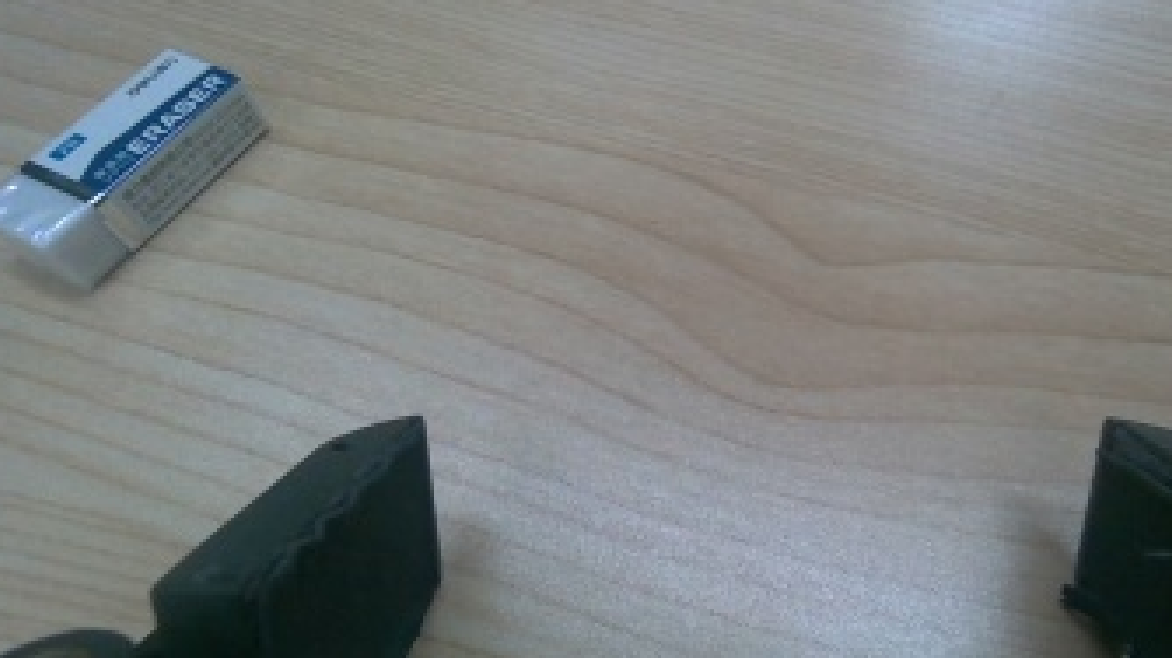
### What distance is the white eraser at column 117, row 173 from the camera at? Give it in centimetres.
Depth: 12.0 cm.

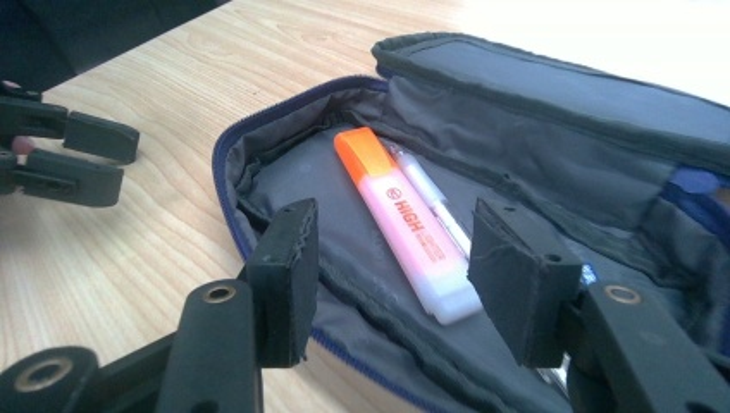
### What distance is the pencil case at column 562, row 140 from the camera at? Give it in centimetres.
Depth: 17.7 cm.

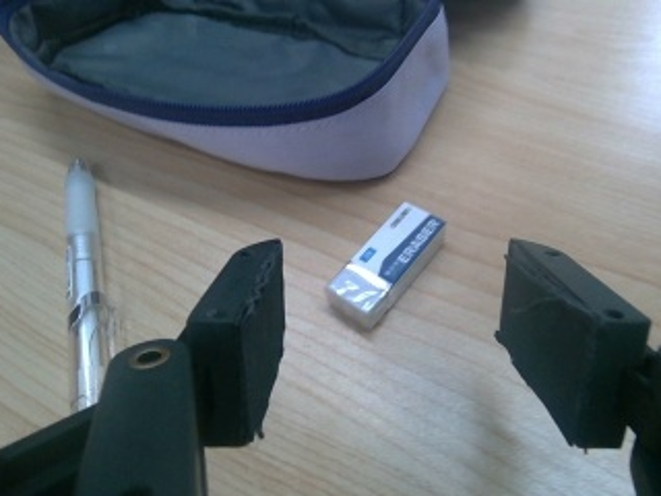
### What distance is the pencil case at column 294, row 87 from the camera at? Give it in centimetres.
Depth: 21.4 cm.

